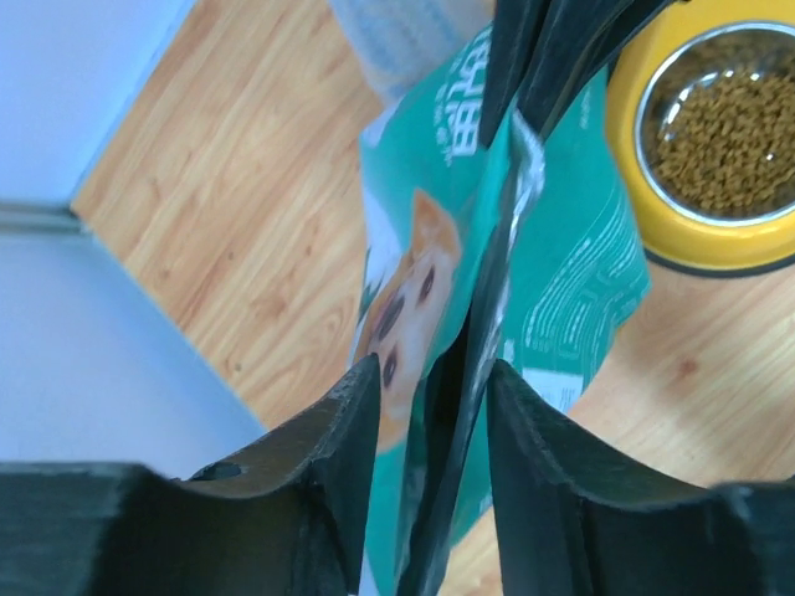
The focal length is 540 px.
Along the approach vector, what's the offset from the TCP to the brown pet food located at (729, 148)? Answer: Approximately 26.0 cm
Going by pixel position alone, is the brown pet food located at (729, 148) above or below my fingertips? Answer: Above
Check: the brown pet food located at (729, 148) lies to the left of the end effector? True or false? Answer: False
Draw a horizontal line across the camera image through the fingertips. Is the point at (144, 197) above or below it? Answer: Above
